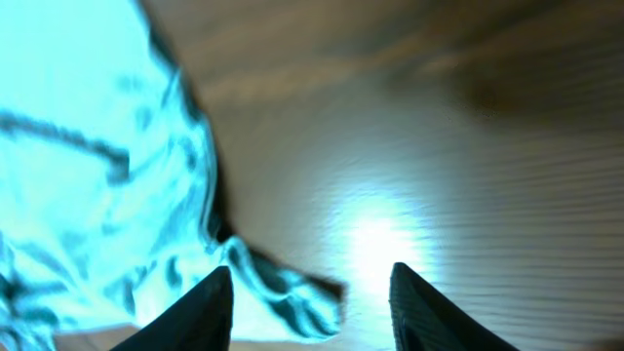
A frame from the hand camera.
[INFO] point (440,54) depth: 13.5 centimetres
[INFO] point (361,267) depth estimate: 18.3 centimetres
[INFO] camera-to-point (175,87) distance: 19.8 centimetres
